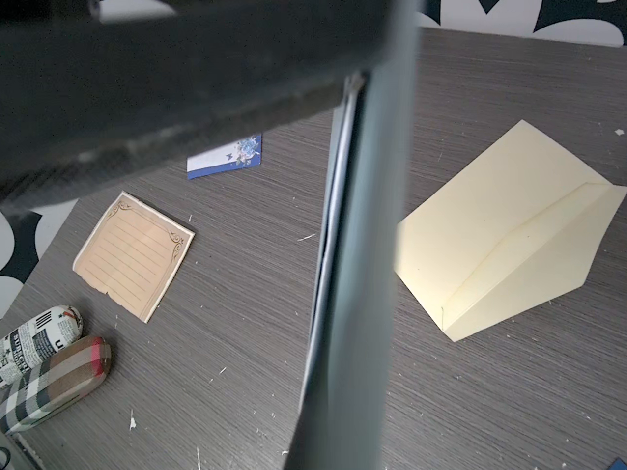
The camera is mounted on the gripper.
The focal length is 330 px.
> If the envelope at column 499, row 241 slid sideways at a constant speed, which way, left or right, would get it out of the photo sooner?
right
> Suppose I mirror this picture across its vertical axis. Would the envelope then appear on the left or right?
left
